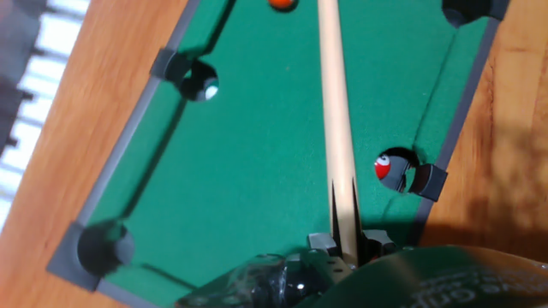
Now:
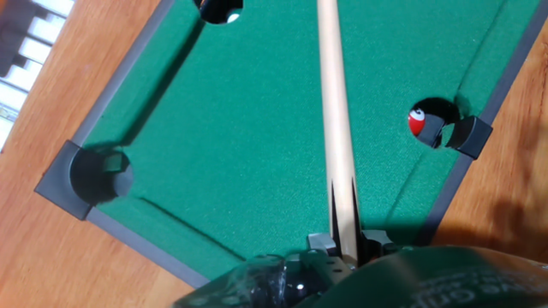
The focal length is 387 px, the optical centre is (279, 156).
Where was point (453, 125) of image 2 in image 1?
[414, 169]
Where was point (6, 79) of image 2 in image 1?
[2, 159]
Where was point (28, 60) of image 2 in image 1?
[20, 141]
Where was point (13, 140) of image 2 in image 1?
[13, 219]
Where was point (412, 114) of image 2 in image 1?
[378, 160]
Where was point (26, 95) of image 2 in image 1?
[21, 176]
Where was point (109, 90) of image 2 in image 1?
[106, 173]
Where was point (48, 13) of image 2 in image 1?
[34, 95]
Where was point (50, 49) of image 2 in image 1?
[40, 130]
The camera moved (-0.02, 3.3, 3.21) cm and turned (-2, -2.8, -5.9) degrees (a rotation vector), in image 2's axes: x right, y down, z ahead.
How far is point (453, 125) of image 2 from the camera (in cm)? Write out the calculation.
Match in image 1: (414, 169)
Lens distortion: small
Corrected for the turn = (414, 169) rotated by (2, 2.8, 5.9) degrees = (434, 171)
Disparity in y = 171 - 125 = 46 px
Pixels from centre = 171 - 156 = 15 px
Depth = (focal length * move down - pixels from centre * move ahead) / disparity = (387 * 3.3 - 15 * 3.21) / 46 = (1277.1 - 48.15) / 46 = 1228.95 / 46 = 26.7 cm
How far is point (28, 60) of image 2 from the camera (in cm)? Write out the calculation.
Match in image 1: (20, 141)
Lens distortion: small
Corrected for the turn = (20, 141) rotated by (2, 2.8, 5.9) degrees = (49, 103)
Disparity in y = 103 - 60 = 43 px
Pixels from centre = 103 - 156 = -53 px
Depth = (focal length * move down - pixels from centre * move ahead) / disparity = (387 * 3.3 - (-53) * 3.21) / 43 = (1277.1 - (-170.13)) / 43 = 1447.23 / 43 = 33.7 cm
